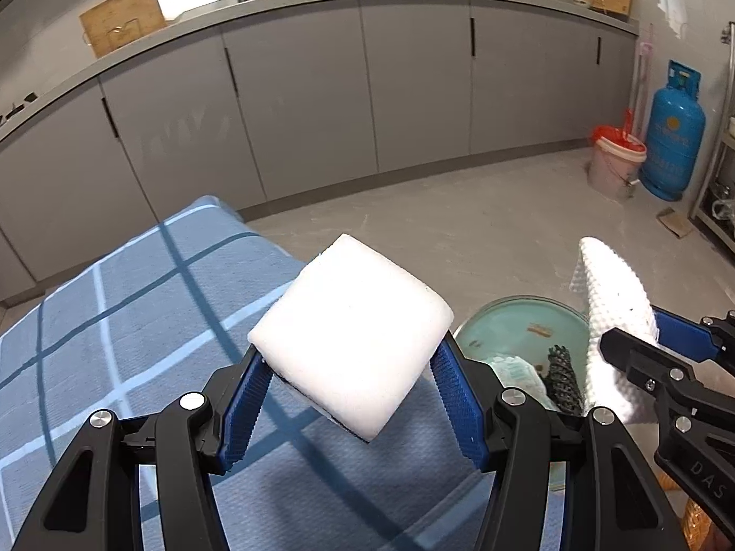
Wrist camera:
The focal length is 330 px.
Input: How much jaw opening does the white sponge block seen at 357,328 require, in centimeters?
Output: Roughly 5.0 cm
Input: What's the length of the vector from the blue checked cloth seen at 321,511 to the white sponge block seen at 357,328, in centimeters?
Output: Roughly 12.6 cm
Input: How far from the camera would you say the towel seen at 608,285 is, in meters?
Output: Roughly 0.124 m
